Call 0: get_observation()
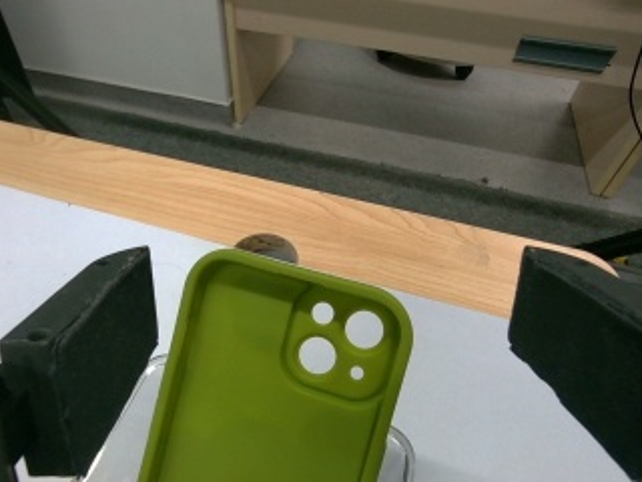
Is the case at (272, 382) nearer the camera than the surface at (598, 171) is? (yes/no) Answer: Yes
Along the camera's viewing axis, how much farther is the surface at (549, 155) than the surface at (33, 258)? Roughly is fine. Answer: 121 cm
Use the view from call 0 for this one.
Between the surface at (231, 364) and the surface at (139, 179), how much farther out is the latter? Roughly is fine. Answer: 22 cm
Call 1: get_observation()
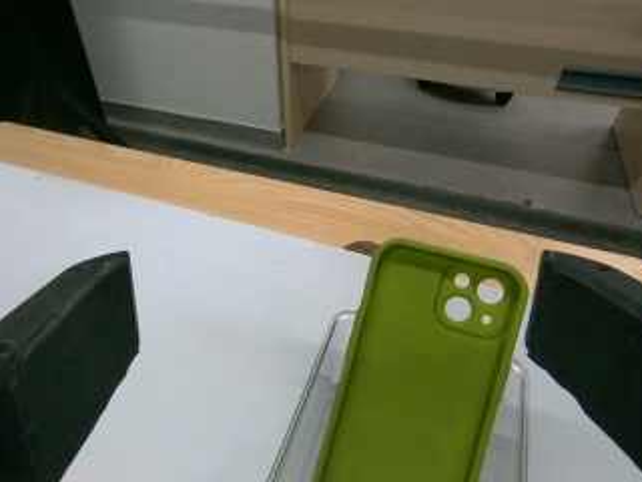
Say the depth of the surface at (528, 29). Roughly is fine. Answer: 113 cm
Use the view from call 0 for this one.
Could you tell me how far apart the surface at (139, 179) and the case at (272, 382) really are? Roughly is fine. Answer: 28 cm
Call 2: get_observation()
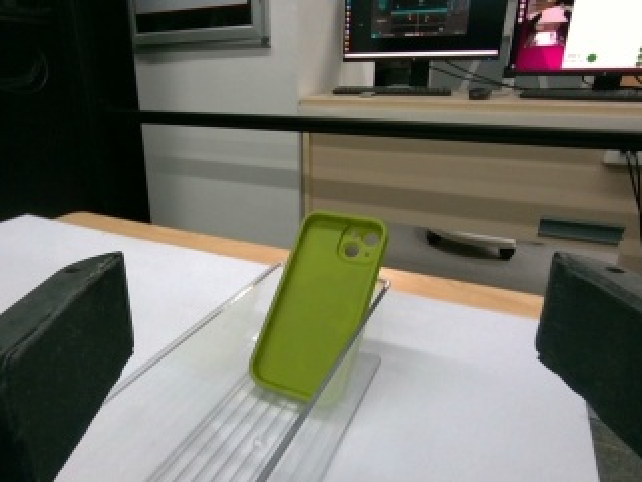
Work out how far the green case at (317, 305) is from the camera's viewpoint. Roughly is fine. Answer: 34 cm
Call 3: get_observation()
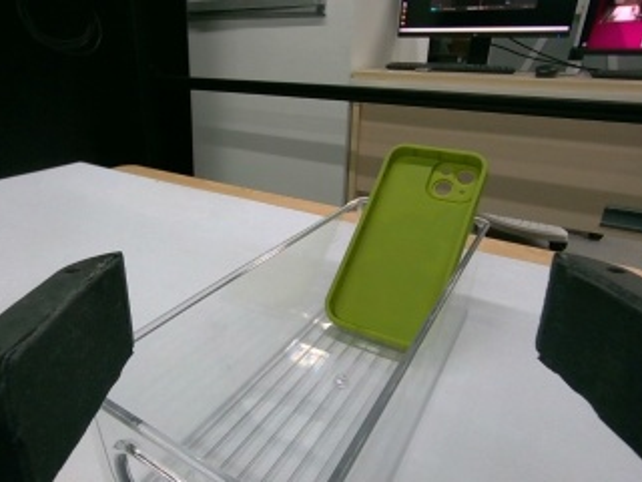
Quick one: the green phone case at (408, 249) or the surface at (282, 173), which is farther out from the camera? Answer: The surface at (282, 173)
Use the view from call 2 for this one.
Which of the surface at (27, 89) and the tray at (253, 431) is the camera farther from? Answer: The surface at (27, 89)
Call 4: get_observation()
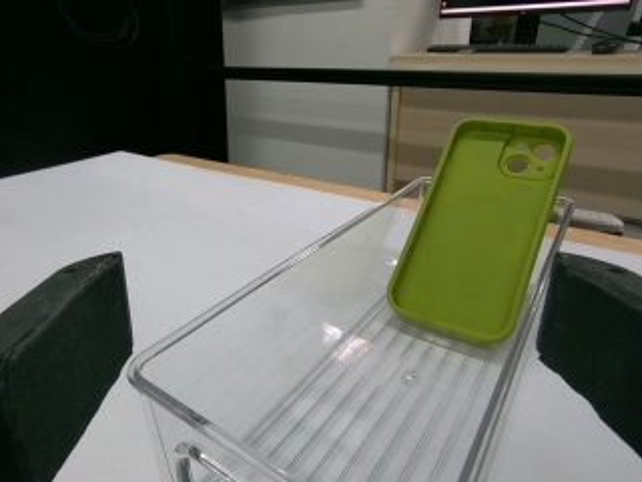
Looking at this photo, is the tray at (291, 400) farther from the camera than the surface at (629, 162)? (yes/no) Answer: No
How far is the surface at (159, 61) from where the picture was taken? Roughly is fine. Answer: 156 cm
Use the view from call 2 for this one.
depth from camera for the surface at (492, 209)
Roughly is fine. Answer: 142 cm
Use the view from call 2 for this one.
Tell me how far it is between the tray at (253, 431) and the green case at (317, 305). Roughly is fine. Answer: 10 cm
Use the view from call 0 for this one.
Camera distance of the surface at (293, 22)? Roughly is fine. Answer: 122 cm
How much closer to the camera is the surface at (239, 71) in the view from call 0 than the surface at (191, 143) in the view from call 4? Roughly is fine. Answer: 23 cm
